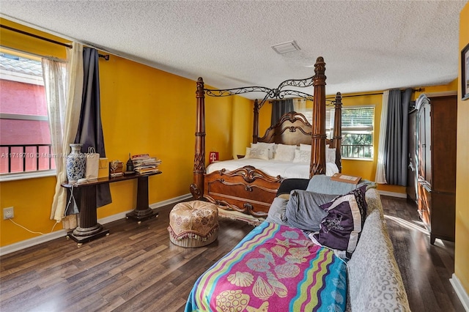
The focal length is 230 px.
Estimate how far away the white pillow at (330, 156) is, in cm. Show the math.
Opposite edges: (331, 148), (330, 162)
Physical span ≈ 26.6 cm
Span in pixels = √((331 − 330)² + (162 − 148)²) = 14 px
Depth = focal length × physical span / span in pixels = 230 × 26.6 / 14 = 437.0 cm
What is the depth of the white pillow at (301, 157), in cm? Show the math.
Opposite edges: (293, 159), (310, 158)
Physical span ≈ 32.1 cm
Span in pixels = √((310 − 293)² + (159 − 158)²) = 17 px
Depth = focal length × physical span / span in pixels = 230 × 32.1 / 17 = 434.3 cm
